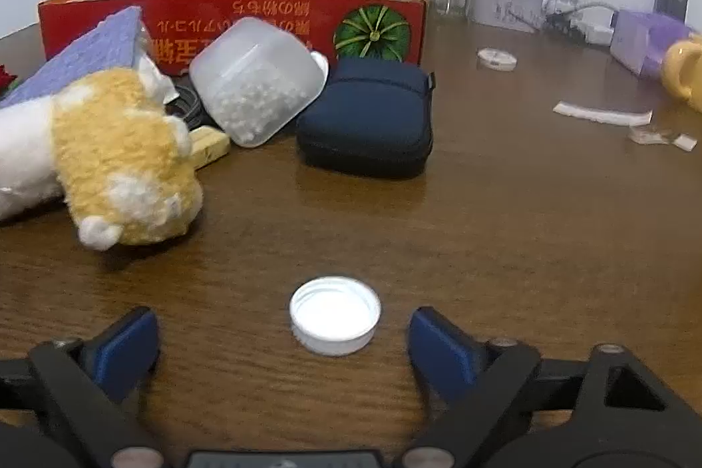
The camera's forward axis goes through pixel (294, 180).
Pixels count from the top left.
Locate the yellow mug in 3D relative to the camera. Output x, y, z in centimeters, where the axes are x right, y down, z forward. (42.9, -13.6, 38.3)
